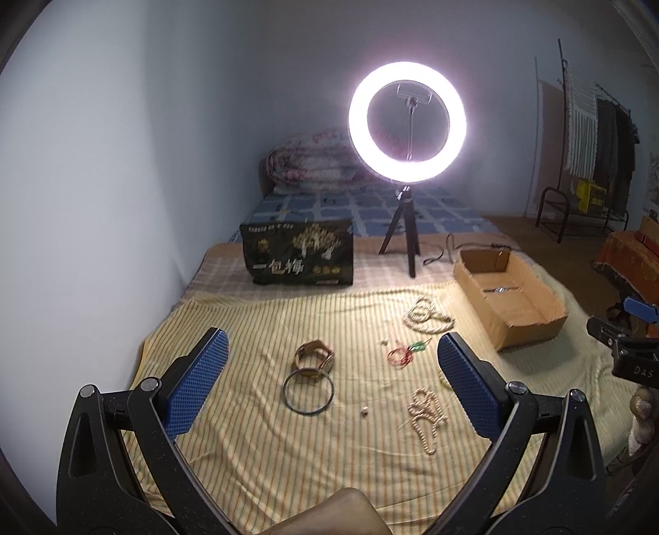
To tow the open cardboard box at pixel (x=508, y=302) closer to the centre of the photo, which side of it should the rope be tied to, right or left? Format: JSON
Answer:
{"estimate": "left"}
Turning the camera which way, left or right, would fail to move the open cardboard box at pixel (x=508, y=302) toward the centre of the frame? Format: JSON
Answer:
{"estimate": "left"}
